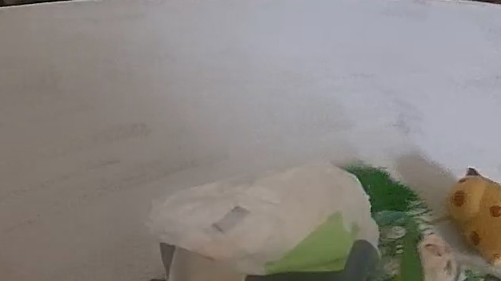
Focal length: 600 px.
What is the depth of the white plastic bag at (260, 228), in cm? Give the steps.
True size: about 5.4 cm
Endpoints: (171, 244), (369, 209)
Apparent size = sqrt((369 - 171)^2 + (244 - 209)^2) = 201 px
Distance from the camera = focal length * true size / apparent size = 600 * 5.4 / 201 = 16.1 cm
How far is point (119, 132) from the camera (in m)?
0.430
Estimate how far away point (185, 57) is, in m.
0.499
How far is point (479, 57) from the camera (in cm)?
59.5
